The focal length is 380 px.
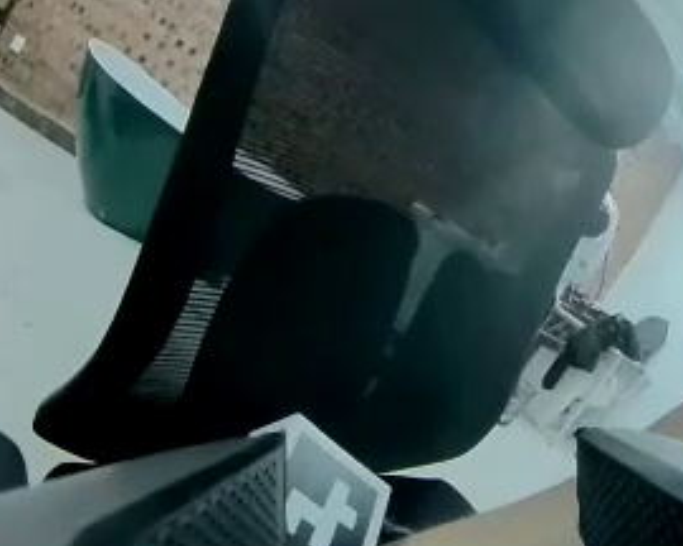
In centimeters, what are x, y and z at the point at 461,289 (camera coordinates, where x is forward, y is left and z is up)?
(37.4, -12.1, -1.7)

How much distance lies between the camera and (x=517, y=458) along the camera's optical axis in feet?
5.745

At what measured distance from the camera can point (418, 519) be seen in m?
0.431

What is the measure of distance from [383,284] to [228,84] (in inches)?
7.73

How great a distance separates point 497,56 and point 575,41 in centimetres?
9.5

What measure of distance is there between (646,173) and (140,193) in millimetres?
3326

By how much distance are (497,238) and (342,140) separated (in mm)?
201

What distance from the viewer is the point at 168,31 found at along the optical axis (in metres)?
1.921

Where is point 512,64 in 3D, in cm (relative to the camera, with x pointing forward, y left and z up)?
(31.1, -15.6, 20.3)

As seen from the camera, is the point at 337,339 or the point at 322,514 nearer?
the point at 322,514

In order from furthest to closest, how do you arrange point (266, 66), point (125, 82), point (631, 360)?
1. point (631, 360)
2. point (125, 82)
3. point (266, 66)

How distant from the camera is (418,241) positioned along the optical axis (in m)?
0.331

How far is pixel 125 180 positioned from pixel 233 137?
5.382ft

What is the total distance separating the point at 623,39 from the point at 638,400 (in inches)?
104.79

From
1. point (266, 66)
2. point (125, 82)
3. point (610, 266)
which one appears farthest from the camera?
point (610, 266)

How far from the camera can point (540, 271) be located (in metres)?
0.419

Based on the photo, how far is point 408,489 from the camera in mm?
485

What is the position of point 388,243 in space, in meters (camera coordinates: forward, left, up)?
(0.319, -0.039, 0.024)

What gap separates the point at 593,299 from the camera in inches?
104.54

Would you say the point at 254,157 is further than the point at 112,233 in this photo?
No

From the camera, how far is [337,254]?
30.3 cm

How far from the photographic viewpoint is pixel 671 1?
57.06 inches

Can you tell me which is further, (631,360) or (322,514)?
(631,360)
